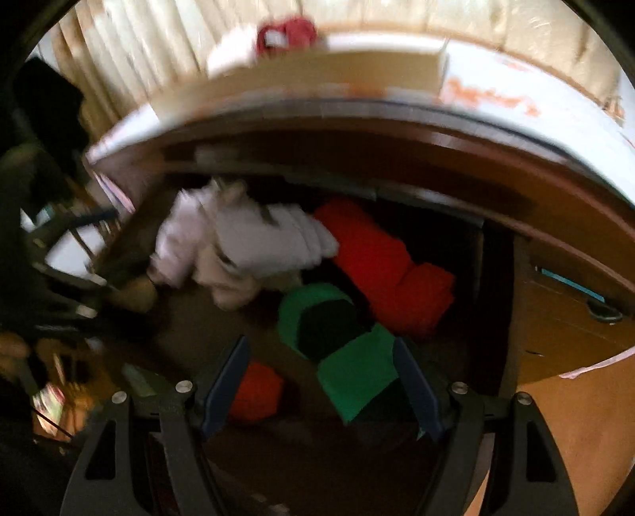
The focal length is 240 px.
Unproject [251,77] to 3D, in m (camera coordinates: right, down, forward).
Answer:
(-0.050, -0.144, 0.132)

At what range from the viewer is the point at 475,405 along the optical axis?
63 millimetres

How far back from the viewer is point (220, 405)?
0.076 m

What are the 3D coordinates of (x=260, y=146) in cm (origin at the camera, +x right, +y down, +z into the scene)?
(-4.0, -8.5, 14.6)

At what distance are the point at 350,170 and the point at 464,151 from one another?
0.217ft

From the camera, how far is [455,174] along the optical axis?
0.103 m

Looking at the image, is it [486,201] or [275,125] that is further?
[275,125]

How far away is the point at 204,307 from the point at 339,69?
10.25 inches

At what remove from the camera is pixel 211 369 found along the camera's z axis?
0.277ft

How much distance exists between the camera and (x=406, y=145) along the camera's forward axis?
0.104 metres

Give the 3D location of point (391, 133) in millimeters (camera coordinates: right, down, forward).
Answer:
(34, -69, 104)

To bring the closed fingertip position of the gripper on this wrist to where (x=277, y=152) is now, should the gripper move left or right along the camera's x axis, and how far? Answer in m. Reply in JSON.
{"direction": "left", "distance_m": 0.030}

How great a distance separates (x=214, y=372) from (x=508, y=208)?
0.158m

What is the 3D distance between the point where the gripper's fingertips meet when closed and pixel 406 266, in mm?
104

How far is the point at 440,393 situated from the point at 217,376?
8.1 cm

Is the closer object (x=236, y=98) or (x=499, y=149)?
(x=499, y=149)

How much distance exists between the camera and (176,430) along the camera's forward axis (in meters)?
0.052

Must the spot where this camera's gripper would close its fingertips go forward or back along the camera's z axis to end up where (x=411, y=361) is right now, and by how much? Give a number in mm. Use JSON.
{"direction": "back", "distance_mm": 37}

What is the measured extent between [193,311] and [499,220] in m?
0.295

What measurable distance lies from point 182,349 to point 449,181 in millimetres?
282

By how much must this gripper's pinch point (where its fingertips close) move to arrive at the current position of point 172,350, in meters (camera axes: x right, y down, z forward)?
(-0.166, 0.049, 0.101)

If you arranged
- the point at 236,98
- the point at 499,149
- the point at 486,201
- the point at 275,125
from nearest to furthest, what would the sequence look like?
the point at 499,149 → the point at 486,201 → the point at 275,125 → the point at 236,98

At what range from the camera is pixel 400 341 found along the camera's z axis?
10.6 centimetres

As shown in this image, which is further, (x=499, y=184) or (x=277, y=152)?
(x=277, y=152)

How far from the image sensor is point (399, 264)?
19.4 centimetres

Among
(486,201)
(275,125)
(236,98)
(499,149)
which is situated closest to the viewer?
(499,149)

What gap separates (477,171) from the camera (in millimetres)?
95
